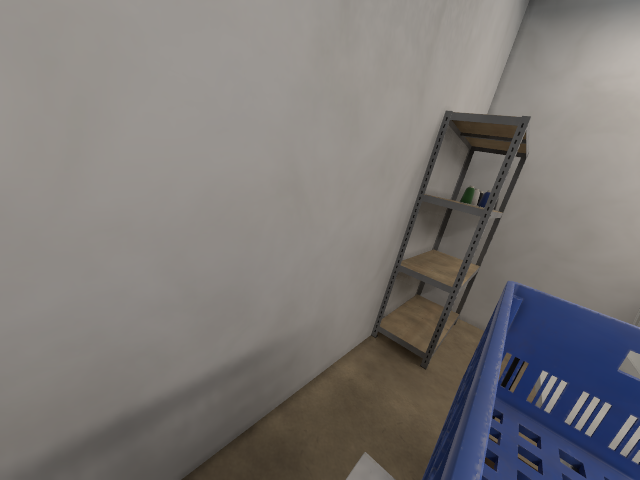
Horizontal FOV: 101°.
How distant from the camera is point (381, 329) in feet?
6.01

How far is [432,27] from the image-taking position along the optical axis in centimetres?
107.2

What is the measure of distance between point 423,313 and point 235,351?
5.823ft

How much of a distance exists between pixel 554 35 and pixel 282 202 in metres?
2.60

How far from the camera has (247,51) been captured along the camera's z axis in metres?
0.54

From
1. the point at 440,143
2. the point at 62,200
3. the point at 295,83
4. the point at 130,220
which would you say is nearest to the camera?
the point at 62,200

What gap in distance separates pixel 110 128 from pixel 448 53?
145.7 cm

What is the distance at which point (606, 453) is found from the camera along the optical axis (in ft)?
1.16

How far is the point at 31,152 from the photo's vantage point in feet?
1.21

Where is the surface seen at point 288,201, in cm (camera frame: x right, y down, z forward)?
(-9.3, -11.4, 78.7)

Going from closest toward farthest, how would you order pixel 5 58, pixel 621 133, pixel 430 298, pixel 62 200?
pixel 5 58, pixel 62 200, pixel 621 133, pixel 430 298

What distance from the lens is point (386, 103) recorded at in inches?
39.66

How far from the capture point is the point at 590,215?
6.264 ft

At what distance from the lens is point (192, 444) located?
835 millimetres

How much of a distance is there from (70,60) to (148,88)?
96mm

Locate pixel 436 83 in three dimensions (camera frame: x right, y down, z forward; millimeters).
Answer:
(562, -756, 1282)

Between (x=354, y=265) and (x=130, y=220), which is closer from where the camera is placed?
(x=130, y=220)

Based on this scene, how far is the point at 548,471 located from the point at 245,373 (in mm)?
820

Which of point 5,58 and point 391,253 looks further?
point 391,253

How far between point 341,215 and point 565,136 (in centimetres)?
206.9

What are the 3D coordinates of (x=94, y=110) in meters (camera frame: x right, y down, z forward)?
(-0.341, -0.196, 0.401)

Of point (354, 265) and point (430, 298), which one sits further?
point (430, 298)

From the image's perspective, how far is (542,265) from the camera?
2.09 meters
